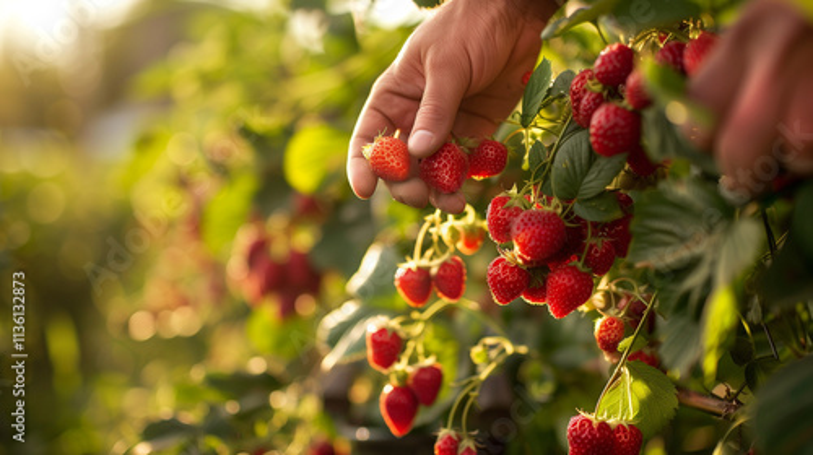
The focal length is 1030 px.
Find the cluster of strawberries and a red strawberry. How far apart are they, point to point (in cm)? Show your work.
Cluster of strawberries: pixel (550, 252), depth ~ 52.5 cm
Red strawberry: pixel (539, 234), depth ~ 51.6 cm
Gap across the image ~ 1.1 cm
Depth gap = 52.5 - 51.6 = 0.9 cm
Straight-line distance = sqrt(gap across the image**2 + depth gap**2) = sqrt(1.1**2 + 0.9**2) = 1.4 cm
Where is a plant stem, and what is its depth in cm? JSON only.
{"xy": [626, 353], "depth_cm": 53.1}
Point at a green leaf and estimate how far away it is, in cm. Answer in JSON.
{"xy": [677, 225], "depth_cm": 45.4}
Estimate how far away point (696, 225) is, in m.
0.45
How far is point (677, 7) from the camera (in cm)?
46.9
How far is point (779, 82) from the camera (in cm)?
39.5
